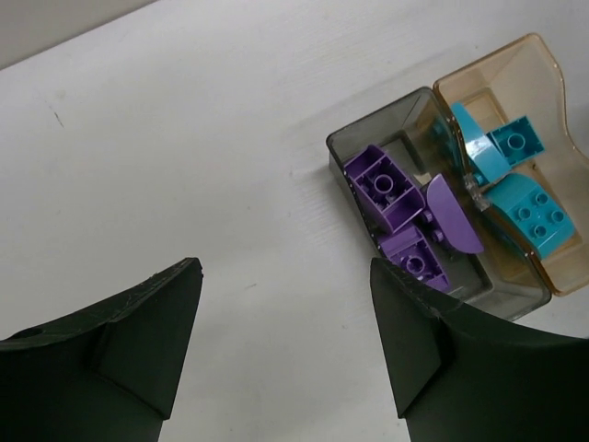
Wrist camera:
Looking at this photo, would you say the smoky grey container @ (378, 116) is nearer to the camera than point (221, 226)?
yes
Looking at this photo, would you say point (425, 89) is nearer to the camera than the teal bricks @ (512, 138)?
yes
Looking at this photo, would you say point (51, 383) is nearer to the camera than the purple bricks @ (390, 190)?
yes
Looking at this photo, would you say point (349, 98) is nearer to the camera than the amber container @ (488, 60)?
no
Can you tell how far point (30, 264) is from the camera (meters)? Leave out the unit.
0.307
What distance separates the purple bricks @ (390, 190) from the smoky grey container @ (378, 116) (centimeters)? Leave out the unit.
5.2
